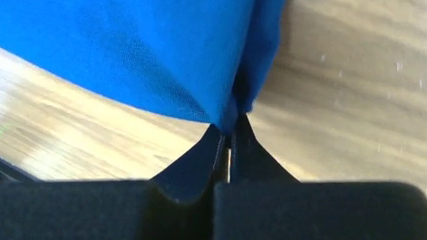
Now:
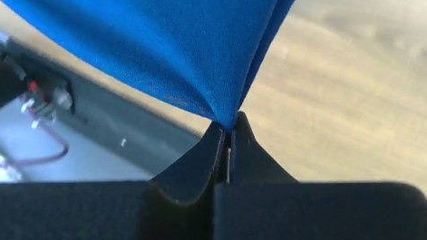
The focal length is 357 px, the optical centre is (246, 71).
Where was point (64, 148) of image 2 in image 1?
hidden
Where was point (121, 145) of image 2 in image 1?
hidden
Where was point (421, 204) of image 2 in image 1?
on the gripper
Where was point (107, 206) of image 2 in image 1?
on the gripper
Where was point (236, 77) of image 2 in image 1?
moved
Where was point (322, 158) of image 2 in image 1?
out of view
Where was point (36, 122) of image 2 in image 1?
hidden
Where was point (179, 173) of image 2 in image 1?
on the gripper
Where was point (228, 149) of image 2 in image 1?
on the gripper
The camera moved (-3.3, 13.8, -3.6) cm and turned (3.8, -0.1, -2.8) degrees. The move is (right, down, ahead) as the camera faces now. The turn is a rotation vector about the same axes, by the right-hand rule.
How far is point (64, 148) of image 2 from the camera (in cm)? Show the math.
Match in image 1: hidden, so can't triangulate
Estimated depth ≈ 57.7 cm
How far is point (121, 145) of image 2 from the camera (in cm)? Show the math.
Match in image 1: hidden, so can't triangulate
Estimated depth ≈ 48.0 cm
